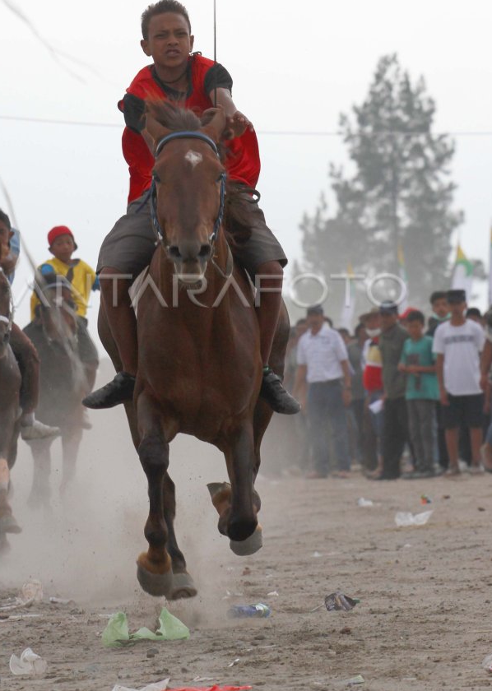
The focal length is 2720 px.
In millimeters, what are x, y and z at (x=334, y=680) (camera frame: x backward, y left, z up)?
(-11215, -363, -1377)

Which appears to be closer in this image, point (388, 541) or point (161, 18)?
point (161, 18)

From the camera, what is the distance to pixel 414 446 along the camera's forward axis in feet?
134

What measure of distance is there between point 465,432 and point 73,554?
18.2m

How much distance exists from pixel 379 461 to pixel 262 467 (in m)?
5.56

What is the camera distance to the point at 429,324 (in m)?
43.7

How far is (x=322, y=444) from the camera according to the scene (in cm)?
4575

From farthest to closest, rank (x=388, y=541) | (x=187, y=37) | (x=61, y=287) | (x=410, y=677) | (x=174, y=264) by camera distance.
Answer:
(x=61, y=287) > (x=388, y=541) > (x=187, y=37) > (x=174, y=264) > (x=410, y=677)

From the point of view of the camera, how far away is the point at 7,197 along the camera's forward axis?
19.8 feet

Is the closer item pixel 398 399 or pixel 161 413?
pixel 161 413

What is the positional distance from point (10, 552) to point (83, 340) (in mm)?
7973

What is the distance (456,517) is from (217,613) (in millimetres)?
10552

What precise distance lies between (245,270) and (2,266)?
368 inches

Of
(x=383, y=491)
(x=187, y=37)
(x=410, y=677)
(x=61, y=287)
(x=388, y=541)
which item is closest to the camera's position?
(x=410, y=677)

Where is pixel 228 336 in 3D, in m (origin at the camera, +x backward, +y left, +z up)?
(-14.61, 0.09, 0.05)

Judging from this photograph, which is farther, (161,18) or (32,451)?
(32,451)

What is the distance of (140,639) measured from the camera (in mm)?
14496

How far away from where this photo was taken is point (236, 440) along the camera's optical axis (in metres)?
15.0

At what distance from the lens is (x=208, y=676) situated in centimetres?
1191

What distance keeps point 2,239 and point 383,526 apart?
15.1 feet

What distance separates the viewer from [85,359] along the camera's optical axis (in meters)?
33.0

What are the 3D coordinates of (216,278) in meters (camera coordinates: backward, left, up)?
(-14.52, 0.16, 0.36)

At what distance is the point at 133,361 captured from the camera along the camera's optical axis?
15818 millimetres
